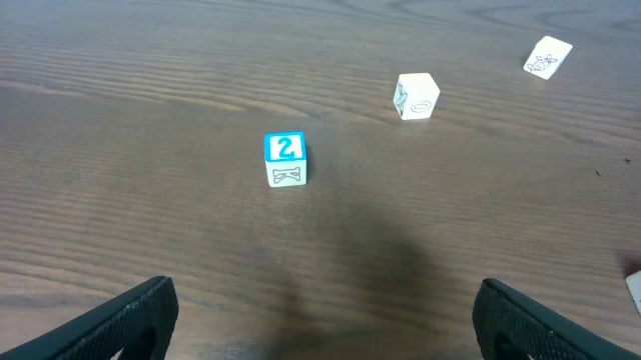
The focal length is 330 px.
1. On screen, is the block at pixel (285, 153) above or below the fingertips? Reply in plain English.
The block at pixel (285, 153) appears above the fingertips in the picture.
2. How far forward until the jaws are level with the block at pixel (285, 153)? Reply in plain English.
It's 0.150 m.
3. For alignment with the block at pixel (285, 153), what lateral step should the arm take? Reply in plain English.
Looks like 0.027 m to the left.
